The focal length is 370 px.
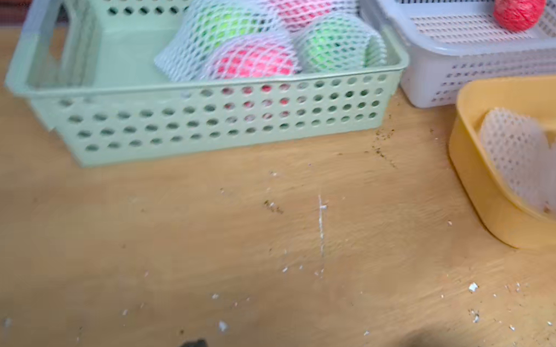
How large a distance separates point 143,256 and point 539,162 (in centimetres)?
33.8

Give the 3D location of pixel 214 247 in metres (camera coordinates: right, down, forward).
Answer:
(-0.044, 0.052, 0.308)

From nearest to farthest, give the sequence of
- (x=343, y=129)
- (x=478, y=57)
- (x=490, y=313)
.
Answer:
(x=490, y=313), (x=478, y=57), (x=343, y=129)

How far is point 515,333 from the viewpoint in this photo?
25.1 centimetres

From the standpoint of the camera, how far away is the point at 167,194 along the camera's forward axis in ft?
1.107

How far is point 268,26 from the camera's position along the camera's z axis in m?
0.385

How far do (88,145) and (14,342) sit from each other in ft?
0.415

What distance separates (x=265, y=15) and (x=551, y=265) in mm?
353

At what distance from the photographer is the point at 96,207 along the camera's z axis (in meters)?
0.333

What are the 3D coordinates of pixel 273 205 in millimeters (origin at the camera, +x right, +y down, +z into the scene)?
(0, 25, 327)

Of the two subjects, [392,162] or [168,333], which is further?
[392,162]

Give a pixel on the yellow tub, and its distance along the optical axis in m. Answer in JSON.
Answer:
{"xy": [469, 154], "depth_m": 0.295}

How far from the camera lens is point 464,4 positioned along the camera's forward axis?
512 mm

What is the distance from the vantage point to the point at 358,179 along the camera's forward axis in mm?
340

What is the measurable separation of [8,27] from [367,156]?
41.9 centimetres

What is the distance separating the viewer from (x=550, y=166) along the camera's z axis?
288mm

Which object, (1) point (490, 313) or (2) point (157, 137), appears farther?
(2) point (157, 137)

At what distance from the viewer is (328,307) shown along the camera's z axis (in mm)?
275
